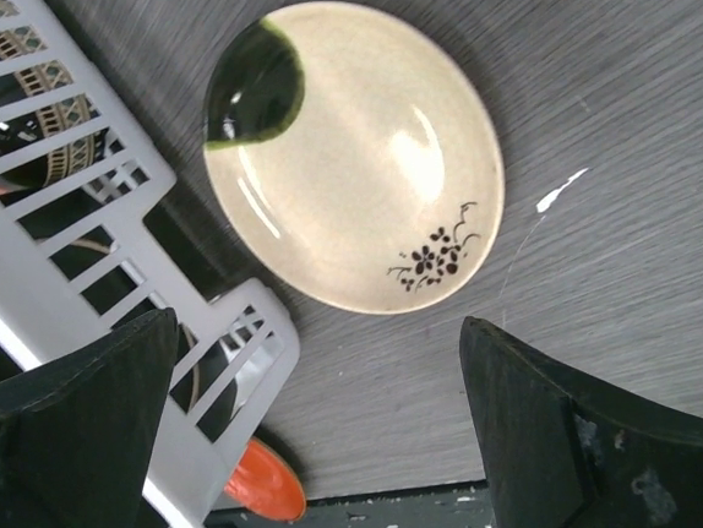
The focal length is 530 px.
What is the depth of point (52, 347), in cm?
19.9
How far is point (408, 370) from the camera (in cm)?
31.8
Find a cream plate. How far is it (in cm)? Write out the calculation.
Pixel: (353, 154)
Opposite edges: (262, 20), (446, 296)
Apparent size = sqrt((446 - 262)^2 + (296 - 20)^2) = 332 px
Actual size ≈ 14.9 cm
Depth = focal length * actual size / apparent size = 530 * 14.9 / 332 = 23.8 cm
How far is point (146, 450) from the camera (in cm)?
12.9
